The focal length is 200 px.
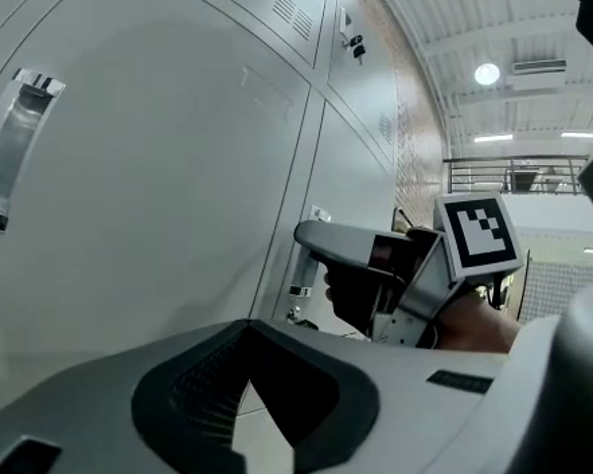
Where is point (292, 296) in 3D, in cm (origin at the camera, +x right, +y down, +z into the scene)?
(-0.3, 6.8, 23.1)

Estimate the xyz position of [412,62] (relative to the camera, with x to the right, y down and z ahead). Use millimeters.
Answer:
(2147, -2849, 2625)

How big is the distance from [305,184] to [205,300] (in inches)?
6.21

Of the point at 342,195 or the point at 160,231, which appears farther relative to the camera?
the point at 342,195

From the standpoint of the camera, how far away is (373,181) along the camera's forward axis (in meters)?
0.355

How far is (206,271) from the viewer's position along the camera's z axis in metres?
0.151

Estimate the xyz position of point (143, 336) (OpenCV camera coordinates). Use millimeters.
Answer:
(-110, 79, 118)

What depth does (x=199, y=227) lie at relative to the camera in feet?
0.467

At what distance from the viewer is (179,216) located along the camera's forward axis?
13.0 centimetres

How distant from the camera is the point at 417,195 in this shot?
2361 millimetres

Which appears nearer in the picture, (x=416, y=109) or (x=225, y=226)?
(x=225, y=226)

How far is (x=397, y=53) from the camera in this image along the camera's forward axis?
2013mm

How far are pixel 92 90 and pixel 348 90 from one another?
340 mm

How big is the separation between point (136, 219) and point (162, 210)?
0.019 metres

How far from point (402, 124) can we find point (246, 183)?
2346 millimetres

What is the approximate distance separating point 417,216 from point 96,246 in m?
2.854

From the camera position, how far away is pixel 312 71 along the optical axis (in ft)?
0.717

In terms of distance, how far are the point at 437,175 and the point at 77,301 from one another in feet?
15.787

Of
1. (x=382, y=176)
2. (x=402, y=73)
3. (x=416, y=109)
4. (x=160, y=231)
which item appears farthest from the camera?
(x=416, y=109)

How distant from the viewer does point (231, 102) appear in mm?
146

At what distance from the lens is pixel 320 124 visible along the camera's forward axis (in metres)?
0.237

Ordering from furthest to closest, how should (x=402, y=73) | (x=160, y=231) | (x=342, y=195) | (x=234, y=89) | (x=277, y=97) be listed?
(x=402, y=73)
(x=342, y=195)
(x=277, y=97)
(x=234, y=89)
(x=160, y=231)

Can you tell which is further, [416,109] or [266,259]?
[416,109]
